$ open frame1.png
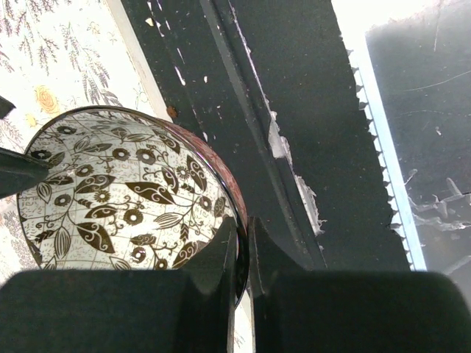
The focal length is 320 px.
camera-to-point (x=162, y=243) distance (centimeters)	19
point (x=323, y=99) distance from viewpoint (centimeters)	20
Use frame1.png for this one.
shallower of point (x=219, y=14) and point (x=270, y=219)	point (x=219, y=14)
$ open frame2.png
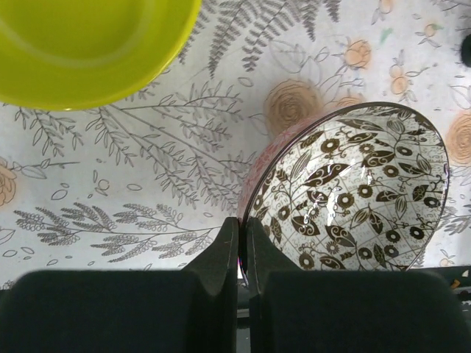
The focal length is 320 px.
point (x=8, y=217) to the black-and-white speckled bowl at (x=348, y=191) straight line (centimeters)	19
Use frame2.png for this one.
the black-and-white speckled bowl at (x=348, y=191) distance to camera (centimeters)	19
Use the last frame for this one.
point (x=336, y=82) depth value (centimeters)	20
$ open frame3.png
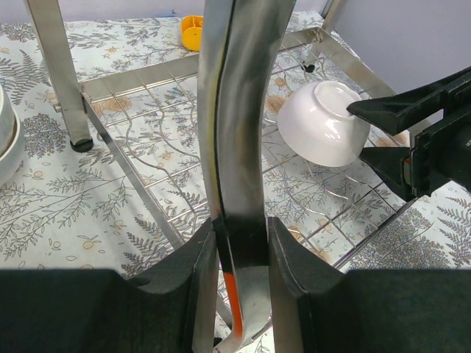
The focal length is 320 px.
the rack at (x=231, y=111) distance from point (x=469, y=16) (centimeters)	59
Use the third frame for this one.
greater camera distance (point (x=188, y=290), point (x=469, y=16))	point (x=469, y=16)
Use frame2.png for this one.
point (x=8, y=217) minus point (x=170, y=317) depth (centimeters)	14
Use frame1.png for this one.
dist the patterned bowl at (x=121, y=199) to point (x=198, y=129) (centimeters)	9
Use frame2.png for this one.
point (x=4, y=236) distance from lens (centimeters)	18
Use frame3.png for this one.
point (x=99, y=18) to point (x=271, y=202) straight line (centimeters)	39
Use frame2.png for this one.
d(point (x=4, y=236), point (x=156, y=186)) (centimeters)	8
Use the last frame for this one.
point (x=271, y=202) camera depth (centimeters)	37
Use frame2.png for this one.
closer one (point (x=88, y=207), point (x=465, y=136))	point (x=88, y=207)
